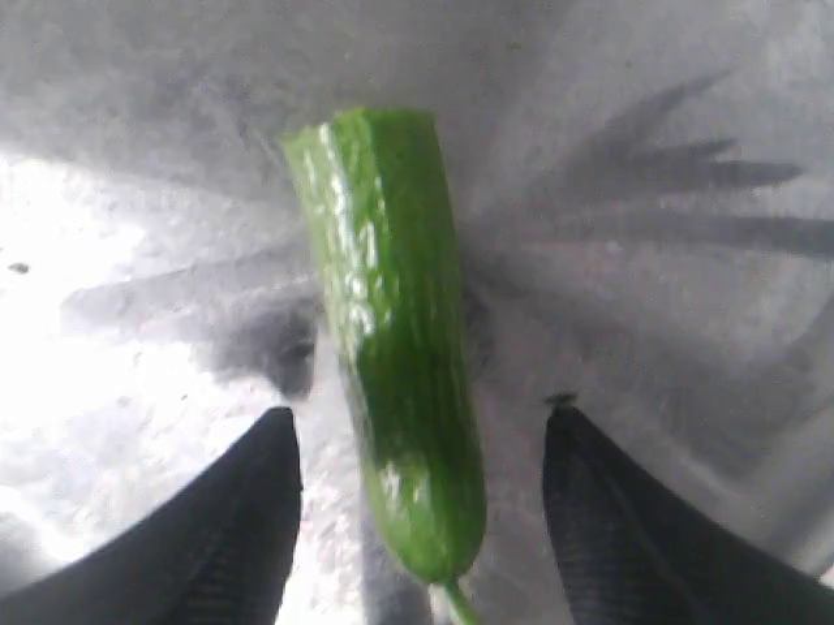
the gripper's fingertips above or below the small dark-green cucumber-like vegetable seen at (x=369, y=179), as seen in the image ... below
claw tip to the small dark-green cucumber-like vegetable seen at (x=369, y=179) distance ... 0.053 m
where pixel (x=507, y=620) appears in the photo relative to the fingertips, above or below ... below
